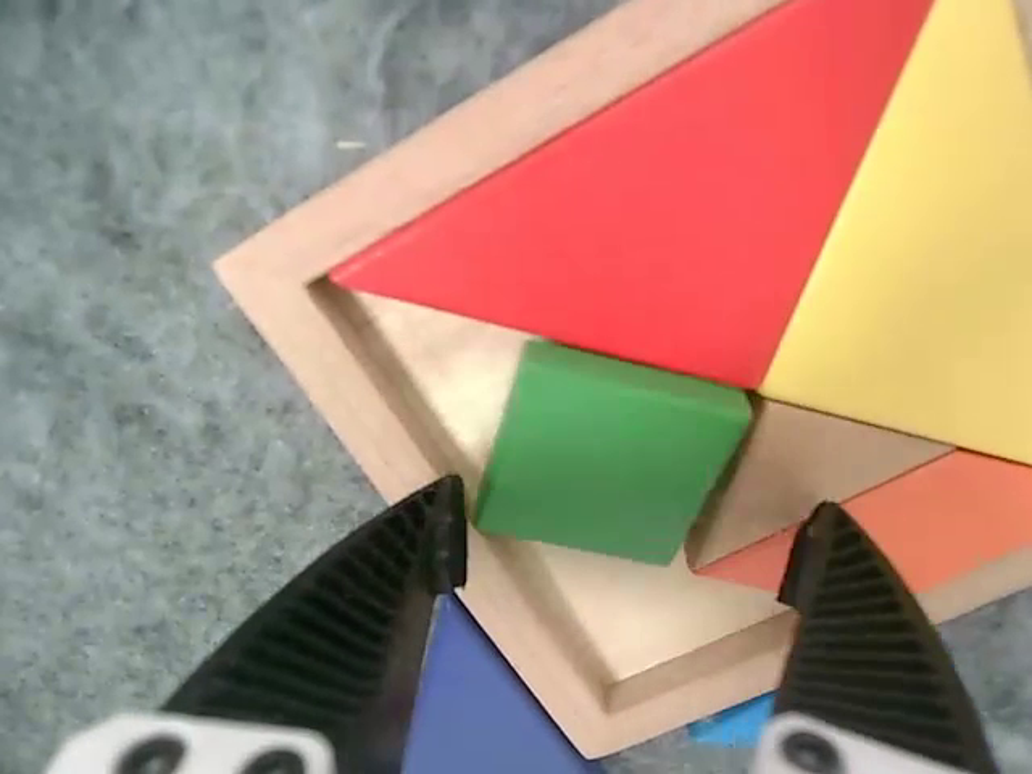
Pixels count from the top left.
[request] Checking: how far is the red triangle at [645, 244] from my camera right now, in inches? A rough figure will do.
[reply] 4 inches.
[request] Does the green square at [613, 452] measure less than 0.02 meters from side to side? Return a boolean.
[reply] False
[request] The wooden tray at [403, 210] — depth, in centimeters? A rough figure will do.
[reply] 11 centimeters.
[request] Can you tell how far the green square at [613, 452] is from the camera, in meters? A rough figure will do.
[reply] 0.12 meters.
